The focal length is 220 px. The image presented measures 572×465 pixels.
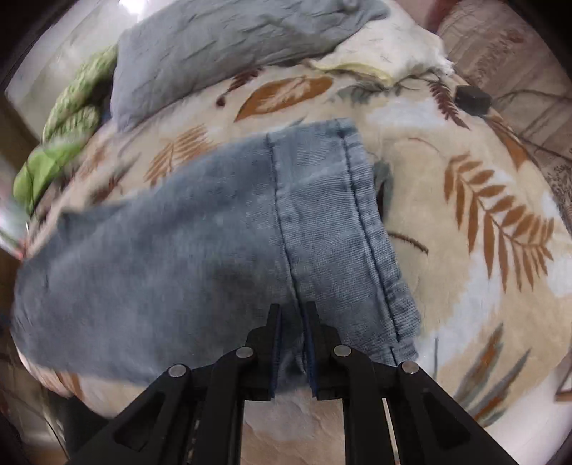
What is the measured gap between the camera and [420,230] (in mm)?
138

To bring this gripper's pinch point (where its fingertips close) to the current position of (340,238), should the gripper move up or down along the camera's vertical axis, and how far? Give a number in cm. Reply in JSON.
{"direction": "up", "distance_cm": 4.4}

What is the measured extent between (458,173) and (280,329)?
0.666 feet

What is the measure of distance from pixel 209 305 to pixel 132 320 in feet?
0.254

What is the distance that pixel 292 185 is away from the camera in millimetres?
138

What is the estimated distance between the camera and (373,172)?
171mm

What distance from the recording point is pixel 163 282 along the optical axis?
0.143 m

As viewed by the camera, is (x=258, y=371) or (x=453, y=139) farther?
(x=453, y=139)

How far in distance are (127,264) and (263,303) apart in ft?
0.427

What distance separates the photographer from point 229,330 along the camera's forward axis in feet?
0.412

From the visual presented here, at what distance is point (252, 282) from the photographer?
0.131m

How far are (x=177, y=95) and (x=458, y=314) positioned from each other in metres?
0.566

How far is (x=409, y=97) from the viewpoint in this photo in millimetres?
221

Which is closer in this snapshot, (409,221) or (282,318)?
(282,318)

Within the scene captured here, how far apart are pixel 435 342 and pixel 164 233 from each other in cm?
20.9

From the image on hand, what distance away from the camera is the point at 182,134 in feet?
0.892

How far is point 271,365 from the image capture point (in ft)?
0.244

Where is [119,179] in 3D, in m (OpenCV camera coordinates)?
(-0.276, -0.119, 0.262)

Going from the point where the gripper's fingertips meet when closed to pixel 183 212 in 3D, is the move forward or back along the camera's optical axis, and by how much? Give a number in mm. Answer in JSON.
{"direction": "forward", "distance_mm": 23}

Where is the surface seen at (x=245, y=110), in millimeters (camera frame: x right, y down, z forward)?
(-64, -203, 263)

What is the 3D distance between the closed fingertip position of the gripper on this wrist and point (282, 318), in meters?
0.011

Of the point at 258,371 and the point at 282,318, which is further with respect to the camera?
the point at 282,318

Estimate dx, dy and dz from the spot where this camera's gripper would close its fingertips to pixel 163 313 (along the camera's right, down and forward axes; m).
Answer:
(-0.092, 0.007, 0.005)

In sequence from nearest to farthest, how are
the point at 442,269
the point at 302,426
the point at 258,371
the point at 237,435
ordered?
the point at 237,435 → the point at 258,371 → the point at 302,426 → the point at 442,269

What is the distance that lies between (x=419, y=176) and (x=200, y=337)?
20.7 centimetres

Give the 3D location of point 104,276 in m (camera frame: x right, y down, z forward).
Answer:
(-0.177, 0.023, 0.152)

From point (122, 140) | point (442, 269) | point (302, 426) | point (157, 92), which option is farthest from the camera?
point (122, 140)
